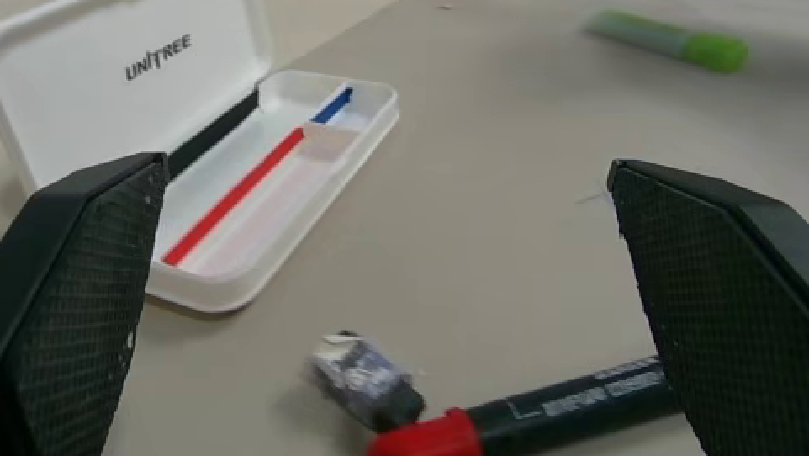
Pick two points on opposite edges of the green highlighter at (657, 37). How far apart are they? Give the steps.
Actual span ≈ 12.1 cm
Edges: (589, 20), (745, 59)
Apparent span = √((745 − 589)² + (59 − 20)²) = 161 px
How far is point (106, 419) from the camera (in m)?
0.076
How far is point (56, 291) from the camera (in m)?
0.065
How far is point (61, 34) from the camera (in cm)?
25.2
